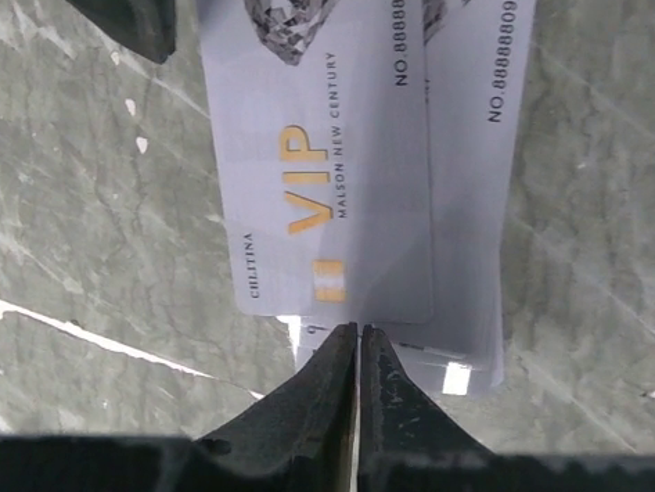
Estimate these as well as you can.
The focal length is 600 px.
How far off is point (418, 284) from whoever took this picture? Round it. I'd estimate 15cm.
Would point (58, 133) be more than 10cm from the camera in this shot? Yes
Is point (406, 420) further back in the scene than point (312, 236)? No
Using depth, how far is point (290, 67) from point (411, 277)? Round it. approx 6cm
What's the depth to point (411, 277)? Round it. Looks like 15cm.
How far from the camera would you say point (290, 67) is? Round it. Depth: 14cm.
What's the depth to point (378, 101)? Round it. It's about 14cm away.
